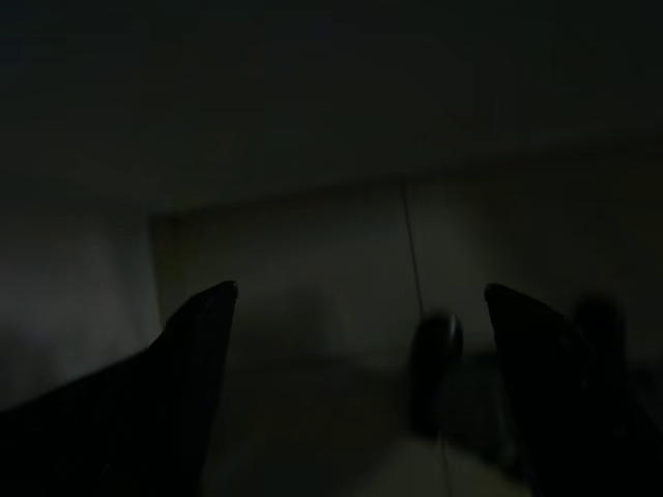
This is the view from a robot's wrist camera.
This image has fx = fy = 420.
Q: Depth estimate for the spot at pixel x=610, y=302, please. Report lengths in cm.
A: 61.3 cm.
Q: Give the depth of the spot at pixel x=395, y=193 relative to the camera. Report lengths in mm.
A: 643 mm.
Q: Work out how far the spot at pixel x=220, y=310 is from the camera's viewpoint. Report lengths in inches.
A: 3.7 in.
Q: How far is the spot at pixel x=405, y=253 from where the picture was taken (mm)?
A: 642 mm.
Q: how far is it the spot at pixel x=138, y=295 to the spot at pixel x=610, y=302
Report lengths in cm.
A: 69.9 cm.
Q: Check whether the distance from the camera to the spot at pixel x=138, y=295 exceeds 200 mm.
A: Yep.
